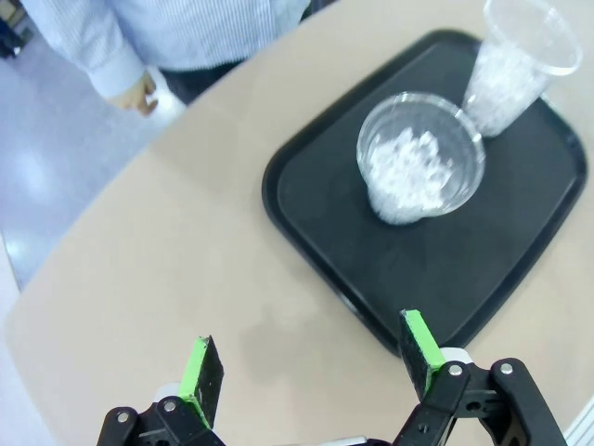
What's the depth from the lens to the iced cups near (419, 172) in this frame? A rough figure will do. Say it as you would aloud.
Twenty-six centimetres.
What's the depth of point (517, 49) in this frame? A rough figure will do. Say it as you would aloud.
Eighteen centimetres.
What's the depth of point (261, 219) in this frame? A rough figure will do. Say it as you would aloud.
Thirty-four centimetres.
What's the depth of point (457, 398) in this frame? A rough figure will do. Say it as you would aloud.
Nine centimetres.
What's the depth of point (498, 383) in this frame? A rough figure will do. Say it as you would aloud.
Nine centimetres.
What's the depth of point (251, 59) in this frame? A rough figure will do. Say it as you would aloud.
Thirty-seven centimetres.
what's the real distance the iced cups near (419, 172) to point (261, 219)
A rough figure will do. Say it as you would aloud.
Seventeen centimetres.
